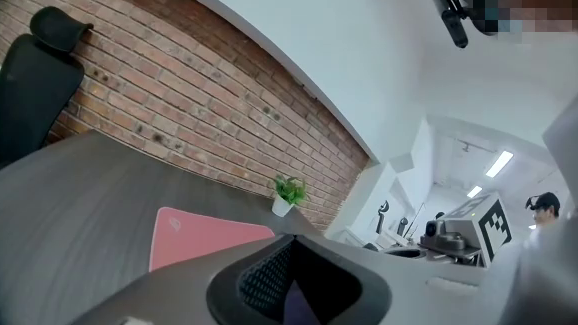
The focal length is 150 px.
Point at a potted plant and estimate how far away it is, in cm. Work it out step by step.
Pixel: (289, 190)
Opposite edges: (288, 211), (290, 178)
Span in pixels = √((290 - 288)² + (211 - 178)²) = 33 px
Physical span ≈ 17.3 cm
Depth = focal length × physical span / span in pixels = 150 × 17.3 / 33 = 78.6 cm
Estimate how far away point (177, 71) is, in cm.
47.6
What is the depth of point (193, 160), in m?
0.63
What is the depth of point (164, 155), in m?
0.55
